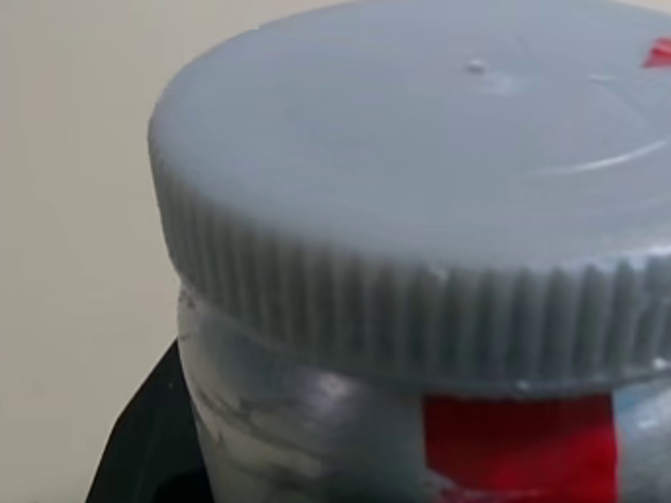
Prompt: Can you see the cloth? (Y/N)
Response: N

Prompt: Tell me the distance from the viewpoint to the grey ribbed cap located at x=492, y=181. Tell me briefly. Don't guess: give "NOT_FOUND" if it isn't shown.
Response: Approximately 6.0 cm.

